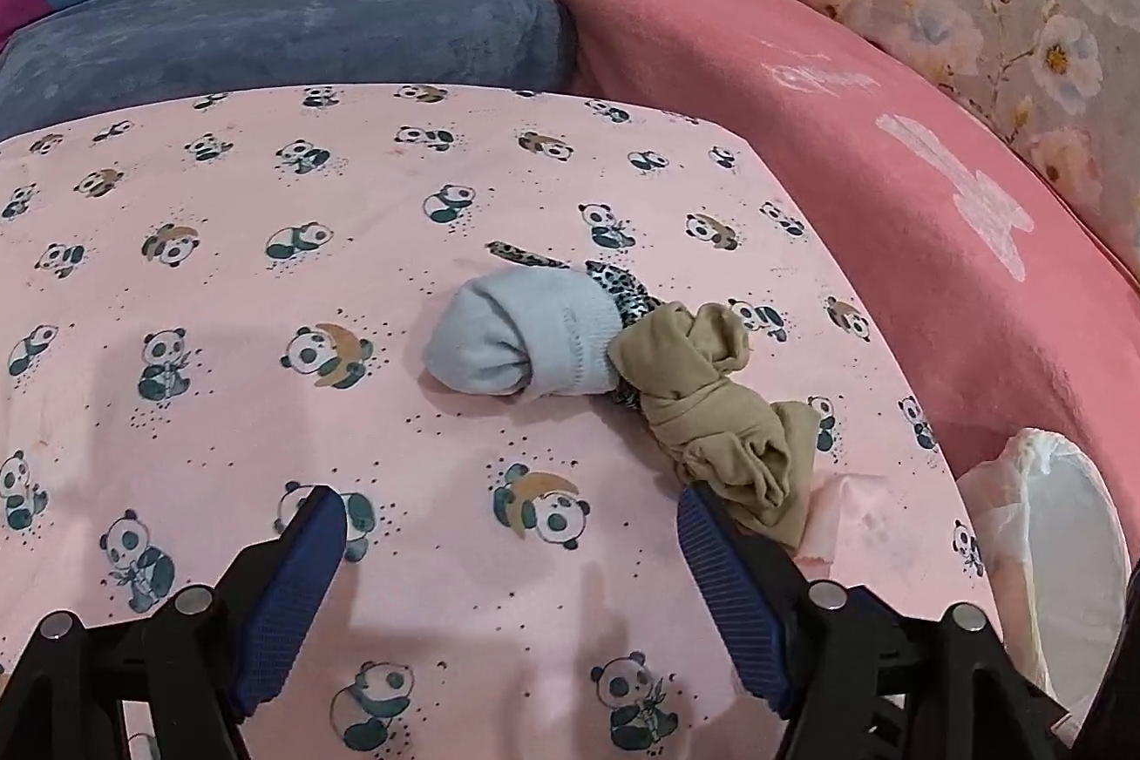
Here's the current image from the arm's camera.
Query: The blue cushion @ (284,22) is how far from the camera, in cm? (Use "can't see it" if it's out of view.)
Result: 42.3 centimeters
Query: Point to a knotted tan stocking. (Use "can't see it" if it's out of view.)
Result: (720,414)
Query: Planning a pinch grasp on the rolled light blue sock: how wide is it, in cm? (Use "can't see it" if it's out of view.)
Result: 6.4 centimeters
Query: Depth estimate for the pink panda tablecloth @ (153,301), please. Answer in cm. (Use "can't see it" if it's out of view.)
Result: 20.2 centimeters
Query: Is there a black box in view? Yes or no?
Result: no
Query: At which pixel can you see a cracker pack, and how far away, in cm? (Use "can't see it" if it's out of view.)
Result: can't see it
